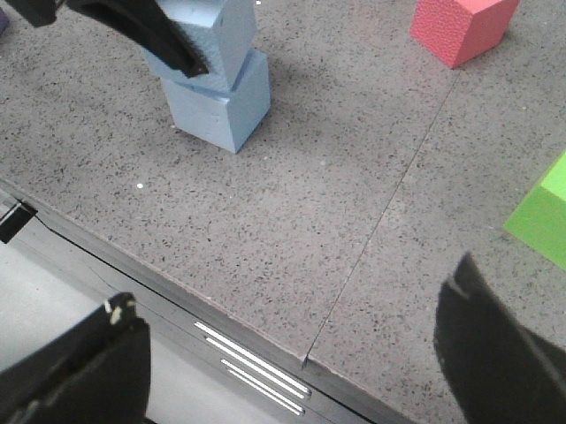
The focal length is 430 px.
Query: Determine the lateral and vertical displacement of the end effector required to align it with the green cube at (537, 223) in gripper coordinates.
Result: Right 16.8cm, down 4.6cm
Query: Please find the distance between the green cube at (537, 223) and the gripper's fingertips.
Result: About 24.6cm
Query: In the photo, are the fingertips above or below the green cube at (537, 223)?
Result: Below
